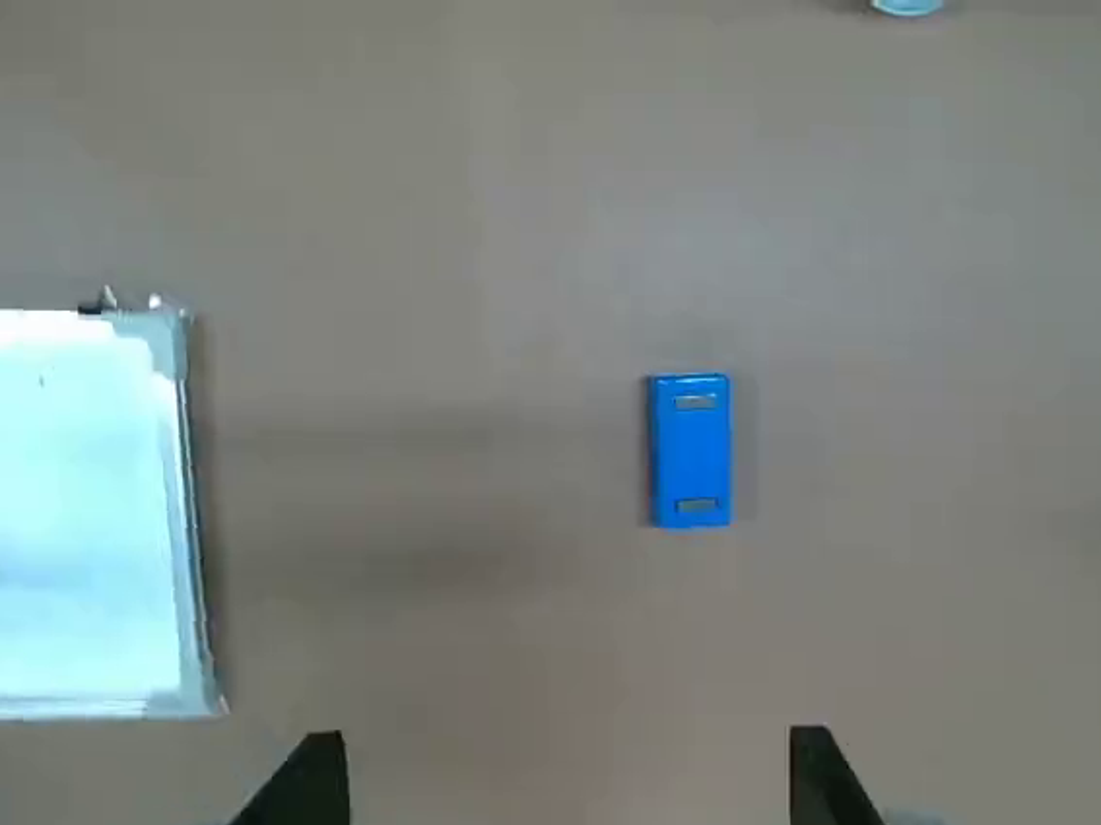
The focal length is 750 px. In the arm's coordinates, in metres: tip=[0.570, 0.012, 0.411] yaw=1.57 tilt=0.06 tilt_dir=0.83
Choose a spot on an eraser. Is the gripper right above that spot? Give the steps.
Eraser: pixel (690, 453)
Spot straight below the gripper: (581, 458)
Offset right in the image ≈ 0.076 m
Offset up in the image ≈ 0.007 m
Image right, in the arm's axes = (cos(yaw), sin(yaw)) = (cos(1.57), sin(1.57)) = (0.001, 1.000)
Image up, in the arm's axes = (-sin(yaw), cos(yaw)) = (-1.000, 0.001)
Move = offset right × image right + offset up × image up = 0.076 × (0.001, 1.000) + 0.007 × (-1.000, 0.001) = (-0.007, 0.076) m
Goal = tip + move = (0.570, 0.012) + (-0.007, 0.076) = (0.563, 0.088) m
Distance to move = √((-0.007)² + 0.076²) = 0.076 m
Lined up (within 0.02 m)? 0.076 ≥ 0.02, so no
